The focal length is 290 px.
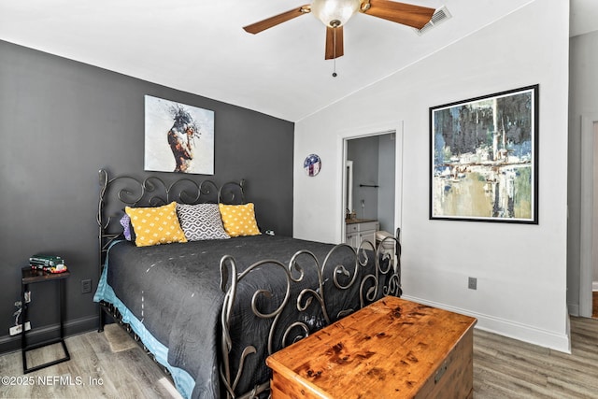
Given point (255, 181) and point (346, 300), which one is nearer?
point (346, 300)

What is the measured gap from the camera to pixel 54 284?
101 inches

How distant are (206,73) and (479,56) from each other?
2.78 m

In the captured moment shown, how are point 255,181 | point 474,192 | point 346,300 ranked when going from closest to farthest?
point 346,300
point 474,192
point 255,181

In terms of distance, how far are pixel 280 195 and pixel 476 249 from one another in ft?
8.80

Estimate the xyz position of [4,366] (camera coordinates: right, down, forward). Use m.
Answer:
(-2.15, 1.22, 2.12)

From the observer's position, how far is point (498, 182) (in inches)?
109

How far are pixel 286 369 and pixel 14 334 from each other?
8.37ft

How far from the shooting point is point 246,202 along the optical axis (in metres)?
4.04

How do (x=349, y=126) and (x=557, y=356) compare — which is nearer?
(x=557, y=356)

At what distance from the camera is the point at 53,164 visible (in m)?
2.53

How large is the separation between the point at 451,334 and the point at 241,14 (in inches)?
104

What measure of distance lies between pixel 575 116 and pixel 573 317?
2083 mm

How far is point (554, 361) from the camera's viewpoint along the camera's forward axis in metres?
2.24

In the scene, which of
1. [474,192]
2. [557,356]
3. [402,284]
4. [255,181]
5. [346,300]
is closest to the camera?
[346,300]

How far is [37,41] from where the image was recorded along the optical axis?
2.37 m

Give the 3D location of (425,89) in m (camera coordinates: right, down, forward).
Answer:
(1.41, -1.23, 3.24)

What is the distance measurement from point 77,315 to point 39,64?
222 centimetres

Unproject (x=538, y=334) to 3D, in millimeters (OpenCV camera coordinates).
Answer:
(2076, 1174, 2520)

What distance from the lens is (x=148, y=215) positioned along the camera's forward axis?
2.70 meters

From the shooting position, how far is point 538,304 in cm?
255

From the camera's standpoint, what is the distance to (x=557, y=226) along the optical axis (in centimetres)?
246
